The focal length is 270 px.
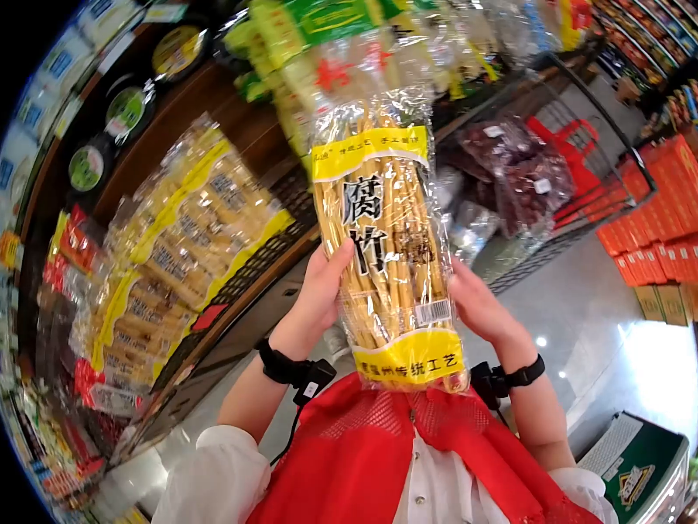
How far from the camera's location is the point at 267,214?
65.1 cm

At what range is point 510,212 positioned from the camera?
0.601 meters

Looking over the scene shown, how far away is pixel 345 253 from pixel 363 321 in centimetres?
7.9

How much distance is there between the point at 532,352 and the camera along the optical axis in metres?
0.264

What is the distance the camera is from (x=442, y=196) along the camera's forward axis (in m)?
0.656

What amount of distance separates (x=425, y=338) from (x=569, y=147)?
721 mm

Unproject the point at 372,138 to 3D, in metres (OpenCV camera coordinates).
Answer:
(0.023, -0.140, 0.282)

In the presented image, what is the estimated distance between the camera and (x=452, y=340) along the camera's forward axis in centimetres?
27.0

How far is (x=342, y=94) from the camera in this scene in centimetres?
46.7

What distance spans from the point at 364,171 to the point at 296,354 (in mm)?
229

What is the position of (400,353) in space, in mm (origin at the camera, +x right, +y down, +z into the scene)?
(56, 101, 280)

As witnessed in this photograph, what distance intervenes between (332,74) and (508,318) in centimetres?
51.7

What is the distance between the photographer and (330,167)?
0.309 metres

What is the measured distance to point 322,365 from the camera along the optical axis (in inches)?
13.04

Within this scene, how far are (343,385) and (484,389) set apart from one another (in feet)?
0.794

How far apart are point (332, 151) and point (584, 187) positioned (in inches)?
28.59

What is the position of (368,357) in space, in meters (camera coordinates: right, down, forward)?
(0.021, 0.113, 0.305)

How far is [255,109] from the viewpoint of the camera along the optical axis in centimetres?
72.9
